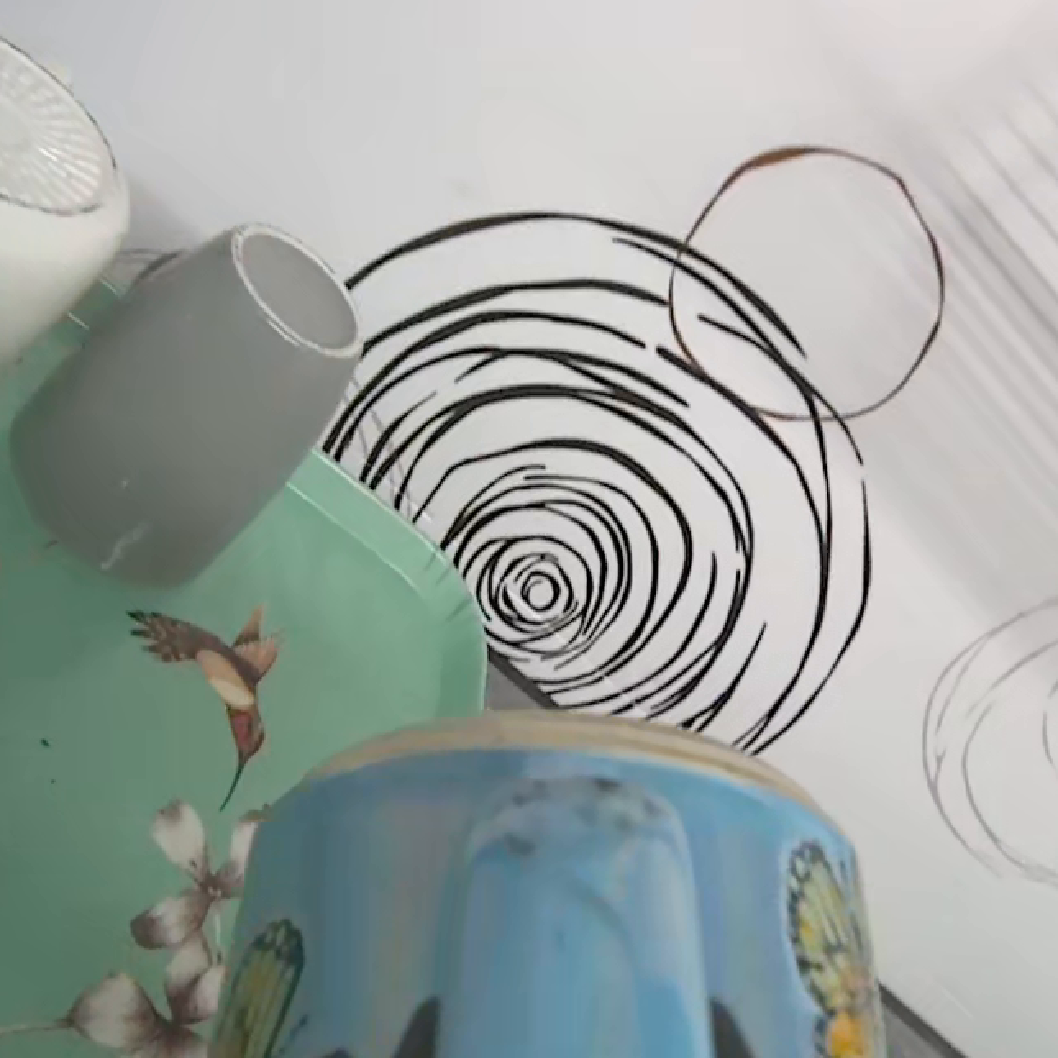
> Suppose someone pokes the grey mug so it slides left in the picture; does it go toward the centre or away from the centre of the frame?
Away from the centre.
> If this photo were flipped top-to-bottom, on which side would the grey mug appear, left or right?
Left.
